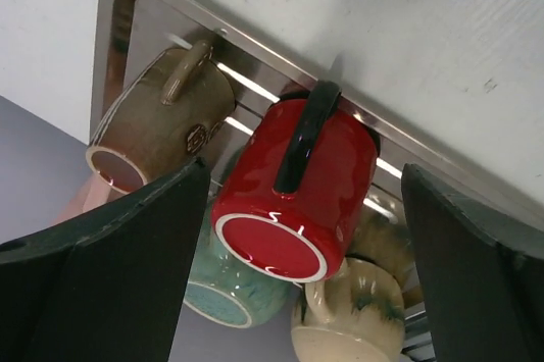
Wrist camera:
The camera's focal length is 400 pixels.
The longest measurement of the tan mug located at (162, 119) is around 96 mm.
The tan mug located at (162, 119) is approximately 57 mm in width.
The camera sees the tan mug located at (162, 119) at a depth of 233 mm.
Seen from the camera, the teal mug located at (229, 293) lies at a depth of 298 mm.
